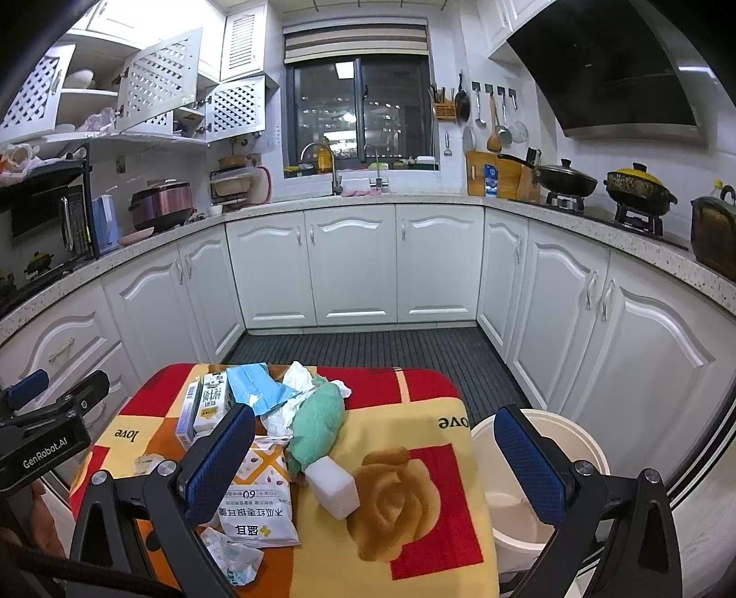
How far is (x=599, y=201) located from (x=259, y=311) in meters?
1.96

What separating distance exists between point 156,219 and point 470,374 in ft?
5.27

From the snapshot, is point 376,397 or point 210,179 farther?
point 210,179

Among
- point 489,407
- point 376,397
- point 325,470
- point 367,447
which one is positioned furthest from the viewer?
point 489,407

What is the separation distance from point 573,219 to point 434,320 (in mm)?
1048

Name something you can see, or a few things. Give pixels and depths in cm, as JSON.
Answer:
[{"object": "snack bag", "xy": [259, 506], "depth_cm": 22.0}, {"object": "green cloth", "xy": [318, 428], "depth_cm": 30.0}, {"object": "cream bin", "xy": [512, 491], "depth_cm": 44.1}]

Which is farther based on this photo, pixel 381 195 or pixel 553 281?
pixel 381 195

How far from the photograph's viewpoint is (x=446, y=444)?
0.32 metres

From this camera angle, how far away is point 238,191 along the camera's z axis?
159.0cm

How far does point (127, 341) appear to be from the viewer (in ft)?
2.16

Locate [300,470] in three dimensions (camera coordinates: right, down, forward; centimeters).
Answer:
(-7.6, 15.4, 26.8)

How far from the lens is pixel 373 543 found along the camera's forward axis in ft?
0.69

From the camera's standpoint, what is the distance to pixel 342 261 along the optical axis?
144.0 cm

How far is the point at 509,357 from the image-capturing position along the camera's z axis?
1155 millimetres

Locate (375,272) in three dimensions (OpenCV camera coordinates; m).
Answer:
(0.020, -0.281, 1.467)

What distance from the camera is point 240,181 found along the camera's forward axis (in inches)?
60.69

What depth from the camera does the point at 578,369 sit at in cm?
65.8

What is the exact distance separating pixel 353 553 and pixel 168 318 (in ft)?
3.47
